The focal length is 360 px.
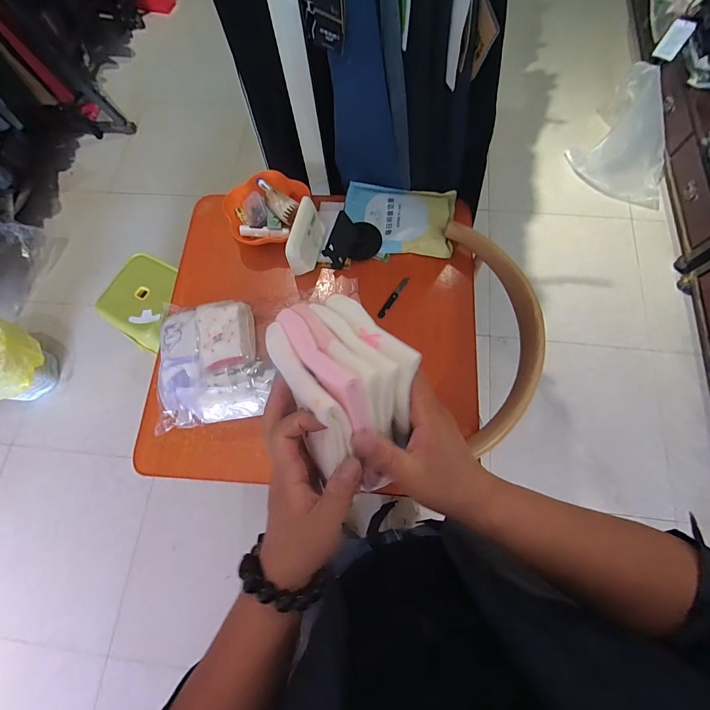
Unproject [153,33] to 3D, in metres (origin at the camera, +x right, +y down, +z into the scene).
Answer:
(-1.091, -1.735, 1.971)

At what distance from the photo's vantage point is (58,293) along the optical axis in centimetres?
154.2

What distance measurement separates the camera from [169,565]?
3.829 ft

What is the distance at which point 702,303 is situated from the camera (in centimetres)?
131.4

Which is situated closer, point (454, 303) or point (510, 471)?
point (454, 303)

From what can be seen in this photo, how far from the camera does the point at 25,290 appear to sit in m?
1.519

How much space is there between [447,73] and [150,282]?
3.419 feet

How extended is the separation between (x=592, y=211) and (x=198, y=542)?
2.056m

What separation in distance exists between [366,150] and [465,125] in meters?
0.203

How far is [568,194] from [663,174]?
1.126 feet

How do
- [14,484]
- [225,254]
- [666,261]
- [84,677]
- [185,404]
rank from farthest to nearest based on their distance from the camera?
[666,261]
[14,484]
[84,677]
[225,254]
[185,404]

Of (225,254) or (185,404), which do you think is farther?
(225,254)

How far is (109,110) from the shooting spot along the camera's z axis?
1708mm

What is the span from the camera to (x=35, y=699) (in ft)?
3.736

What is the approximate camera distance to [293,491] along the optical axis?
268 millimetres

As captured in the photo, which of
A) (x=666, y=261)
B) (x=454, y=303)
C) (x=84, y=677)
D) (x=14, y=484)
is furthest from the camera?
(x=666, y=261)

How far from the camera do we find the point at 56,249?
1.582m

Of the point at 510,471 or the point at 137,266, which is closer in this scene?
the point at 137,266

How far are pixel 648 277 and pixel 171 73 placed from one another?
2.479 metres

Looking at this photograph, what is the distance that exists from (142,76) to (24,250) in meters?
1.155

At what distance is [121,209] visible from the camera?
161.7 cm

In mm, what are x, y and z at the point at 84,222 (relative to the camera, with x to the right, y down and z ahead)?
(-1209, -591, 1632)

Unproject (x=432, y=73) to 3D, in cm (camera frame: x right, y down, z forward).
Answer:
(11.9, -43.3, 56.1)
